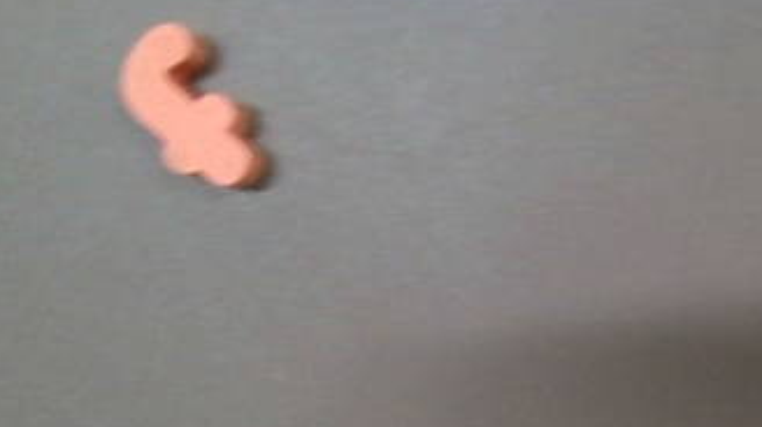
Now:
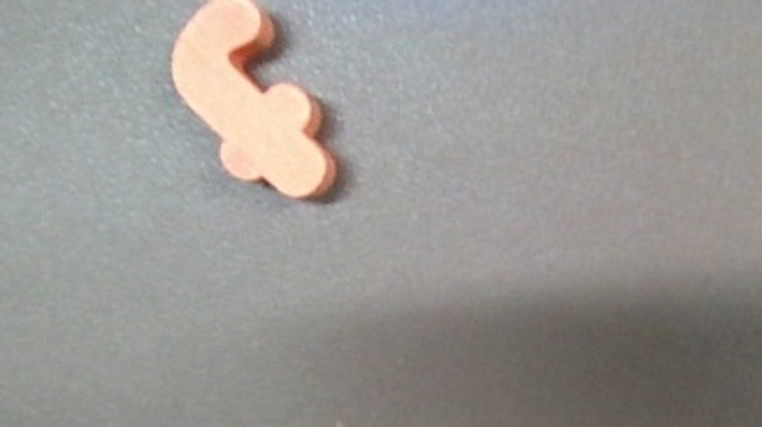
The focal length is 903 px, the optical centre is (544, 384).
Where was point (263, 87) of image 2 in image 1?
[197, 97]
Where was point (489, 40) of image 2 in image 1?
[381, 47]
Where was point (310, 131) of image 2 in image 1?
[238, 131]
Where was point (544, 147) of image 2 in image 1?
[433, 134]
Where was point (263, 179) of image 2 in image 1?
[200, 173]
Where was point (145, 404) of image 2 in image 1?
[122, 366]
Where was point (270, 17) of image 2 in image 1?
[201, 40]
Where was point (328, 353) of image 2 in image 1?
[266, 317]
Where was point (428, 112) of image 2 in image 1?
[335, 110]
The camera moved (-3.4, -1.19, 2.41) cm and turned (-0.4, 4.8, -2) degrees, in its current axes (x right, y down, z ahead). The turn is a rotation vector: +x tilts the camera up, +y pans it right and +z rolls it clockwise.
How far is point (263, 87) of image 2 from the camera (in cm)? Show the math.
Match in image 1: (197, 97)
Lens distortion: small
With the camera's turn undone = (197, 97) rotated by (0.4, -4.8, 2) degrees = (117, 66)
Parallax in x = 117 - 263 = -146 px
Pixels from centre = 117 - 544 = -427 px
Depth = (focal length × move right - pixels from centre × move ahead) / parallax = (903 × (-3.4) - (-427) × 2.41) / (-146) = (-3070.2 - (-1029.07)) / (-146) = -2041.13 / (-146) = 14.0 cm
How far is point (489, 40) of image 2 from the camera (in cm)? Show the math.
Match in image 1: (381, 47)
Lens distortion: small
With the camera's turn undone = (381, 47) rotated by (0.4, -4.8, 2) degrees = (313, 27)
Parallax in x = 313 - 489 = -176 px
Pixels from centre = 313 - 544 = -231 px
Depth = (focal length × move right - pixels from centre × move ahead) / parallax = (903 × (-3.4) - (-231) × 2.41) / (-176) = (-3070.2 - (-556.71)) / (-176) = -2513.49 / (-176) = 14.3 cm
